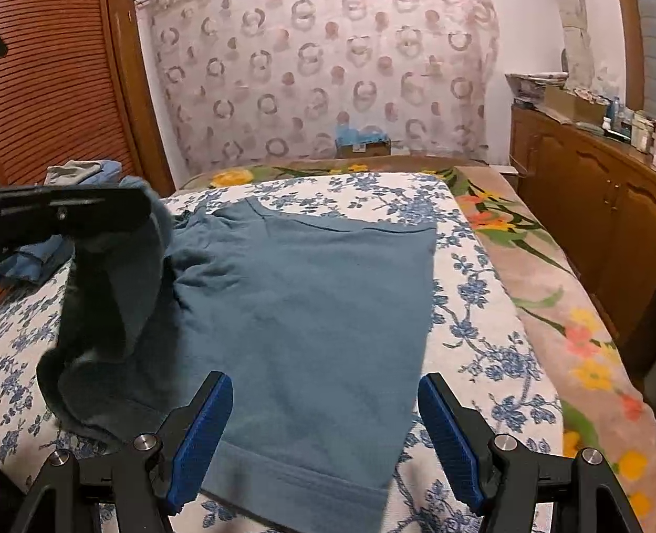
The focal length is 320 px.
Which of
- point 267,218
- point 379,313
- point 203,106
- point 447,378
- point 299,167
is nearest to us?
point 447,378

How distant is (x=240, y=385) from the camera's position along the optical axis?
0.606ft

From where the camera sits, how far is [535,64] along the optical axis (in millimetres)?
1515

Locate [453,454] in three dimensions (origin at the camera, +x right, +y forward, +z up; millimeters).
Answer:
(36, 78, -52)

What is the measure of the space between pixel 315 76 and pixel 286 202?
70.86 inches

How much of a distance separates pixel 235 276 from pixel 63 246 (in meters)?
0.319

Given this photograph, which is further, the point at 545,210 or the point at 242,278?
the point at 545,210

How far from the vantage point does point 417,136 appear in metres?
1.936

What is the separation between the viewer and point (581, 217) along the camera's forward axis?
116.9 cm

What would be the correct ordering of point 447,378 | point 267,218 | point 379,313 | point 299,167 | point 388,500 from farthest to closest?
point 299,167 → point 267,218 → point 379,313 → point 447,378 → point 388,500

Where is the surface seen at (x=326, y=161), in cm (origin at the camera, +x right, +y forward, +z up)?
(-0.6, 146.0, 48.1)

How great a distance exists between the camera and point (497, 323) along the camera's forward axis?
196 millimetres

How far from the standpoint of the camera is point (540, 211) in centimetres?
156.6

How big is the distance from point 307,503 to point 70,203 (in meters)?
0.151

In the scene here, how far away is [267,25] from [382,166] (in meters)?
1.287

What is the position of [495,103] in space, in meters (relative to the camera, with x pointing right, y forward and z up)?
(1.063, 1.753, 1.082)

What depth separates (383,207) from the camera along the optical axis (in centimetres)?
36.8

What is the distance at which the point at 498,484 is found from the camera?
0.059 meters

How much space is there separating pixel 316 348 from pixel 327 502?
9.9cm

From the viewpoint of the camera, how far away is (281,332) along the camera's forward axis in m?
0.219

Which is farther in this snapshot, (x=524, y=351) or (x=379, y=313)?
(x=379, y=313)

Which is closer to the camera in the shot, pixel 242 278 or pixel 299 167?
pixel 242 278

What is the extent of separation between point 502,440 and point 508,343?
0.421 ft
